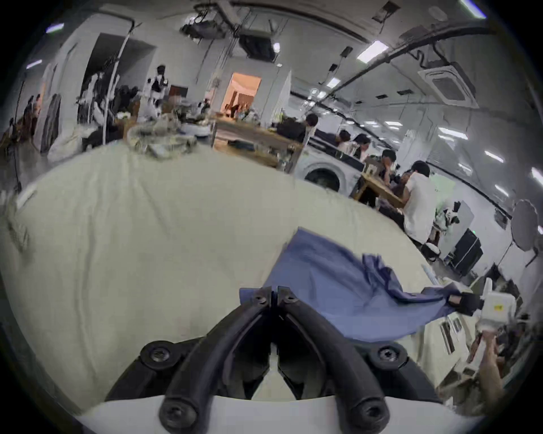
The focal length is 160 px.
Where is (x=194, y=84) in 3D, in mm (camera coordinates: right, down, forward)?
(-2653, -4569, 3860)

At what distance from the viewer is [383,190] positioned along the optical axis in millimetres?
1304

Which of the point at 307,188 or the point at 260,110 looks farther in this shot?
the point at 260,110

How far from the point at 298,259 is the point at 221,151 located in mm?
803

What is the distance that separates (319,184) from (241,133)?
857mm

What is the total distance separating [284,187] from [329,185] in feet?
2.82

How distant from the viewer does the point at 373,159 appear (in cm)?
156.2

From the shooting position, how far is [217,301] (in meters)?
0.21

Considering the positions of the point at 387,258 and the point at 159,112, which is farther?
the point at 159,112

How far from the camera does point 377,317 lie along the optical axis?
23.5 centimetres

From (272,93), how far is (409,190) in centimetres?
566.3

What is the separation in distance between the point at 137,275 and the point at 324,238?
436mm

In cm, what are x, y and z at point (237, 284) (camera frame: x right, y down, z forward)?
(-5.6, 11.2, 24.8)

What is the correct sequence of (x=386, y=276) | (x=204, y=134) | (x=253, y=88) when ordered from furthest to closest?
(x=253, y=88), (x=204, y=134), (x=386, y=276)

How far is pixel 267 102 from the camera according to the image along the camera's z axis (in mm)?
4914

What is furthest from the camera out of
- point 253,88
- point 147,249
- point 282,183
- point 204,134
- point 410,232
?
point 253,88

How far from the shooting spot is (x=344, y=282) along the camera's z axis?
32.3cm

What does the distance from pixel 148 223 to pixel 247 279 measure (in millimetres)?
228

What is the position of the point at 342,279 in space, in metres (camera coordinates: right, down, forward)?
(0.161, 0.142, 0.326)

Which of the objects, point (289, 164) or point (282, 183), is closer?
point (282, 183)

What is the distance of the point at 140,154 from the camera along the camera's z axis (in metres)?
0.48

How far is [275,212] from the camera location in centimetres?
49.5

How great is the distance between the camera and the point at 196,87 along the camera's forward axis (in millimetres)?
3937
